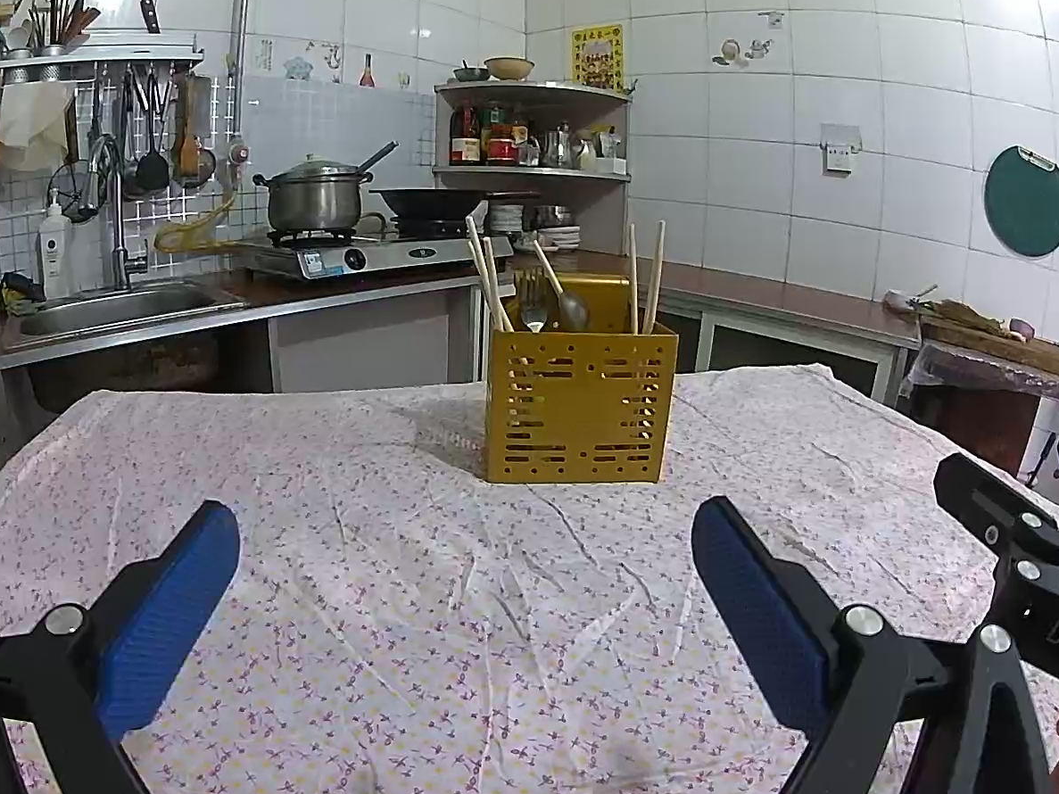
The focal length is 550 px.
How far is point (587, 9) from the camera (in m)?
1.971
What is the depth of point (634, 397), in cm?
43.8
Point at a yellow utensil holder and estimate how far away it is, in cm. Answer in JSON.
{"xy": [578, 408], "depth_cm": 44.0}
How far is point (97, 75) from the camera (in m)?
1.078
